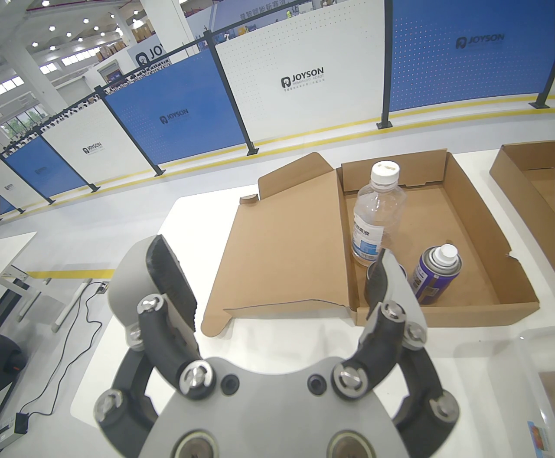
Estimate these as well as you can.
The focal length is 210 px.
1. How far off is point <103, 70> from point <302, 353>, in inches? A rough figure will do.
~172 in.
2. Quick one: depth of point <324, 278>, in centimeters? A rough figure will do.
~31 cm.
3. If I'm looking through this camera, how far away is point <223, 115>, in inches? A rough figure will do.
~89 in.
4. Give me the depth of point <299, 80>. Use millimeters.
~1905 mm.
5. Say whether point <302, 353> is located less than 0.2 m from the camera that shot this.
No.
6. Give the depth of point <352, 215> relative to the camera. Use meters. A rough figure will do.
~0.44 m.
